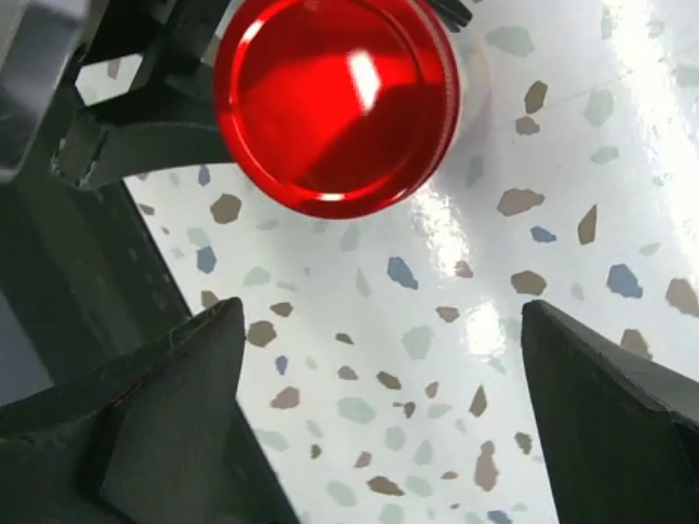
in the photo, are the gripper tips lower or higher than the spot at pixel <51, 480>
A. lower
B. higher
B

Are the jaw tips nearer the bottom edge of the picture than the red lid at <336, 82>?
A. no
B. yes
B

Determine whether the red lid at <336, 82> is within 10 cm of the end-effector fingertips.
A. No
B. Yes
B

